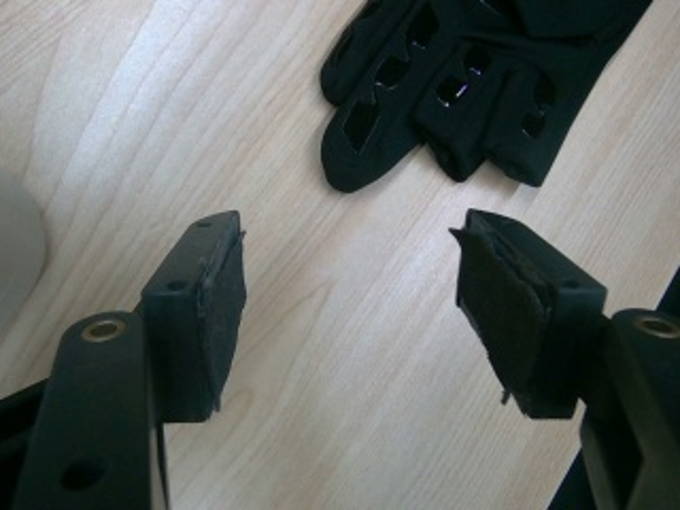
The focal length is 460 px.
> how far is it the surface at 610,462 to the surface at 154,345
They're about 7.4cm apart.
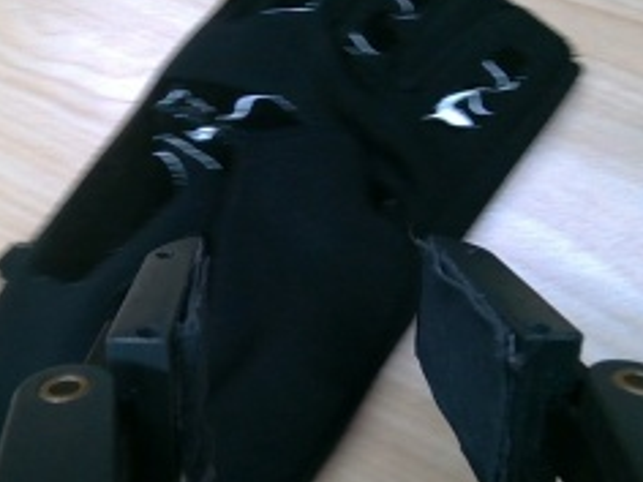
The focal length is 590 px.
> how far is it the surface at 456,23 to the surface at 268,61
They're about 5.5cm apart.
